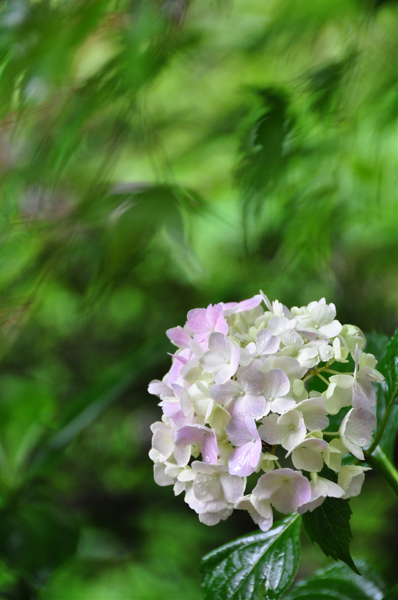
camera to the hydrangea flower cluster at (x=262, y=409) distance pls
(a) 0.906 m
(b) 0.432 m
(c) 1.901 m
(b)
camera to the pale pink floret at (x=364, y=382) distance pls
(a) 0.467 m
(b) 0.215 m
(a)
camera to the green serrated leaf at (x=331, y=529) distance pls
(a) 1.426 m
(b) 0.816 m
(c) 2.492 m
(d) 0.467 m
(d)
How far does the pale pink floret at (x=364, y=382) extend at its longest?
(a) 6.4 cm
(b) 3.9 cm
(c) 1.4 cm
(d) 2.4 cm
(b)
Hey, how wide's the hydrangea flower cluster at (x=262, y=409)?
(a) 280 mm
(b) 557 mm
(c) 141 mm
(c)
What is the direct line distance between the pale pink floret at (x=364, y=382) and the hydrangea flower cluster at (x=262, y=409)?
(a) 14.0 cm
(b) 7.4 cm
(b)
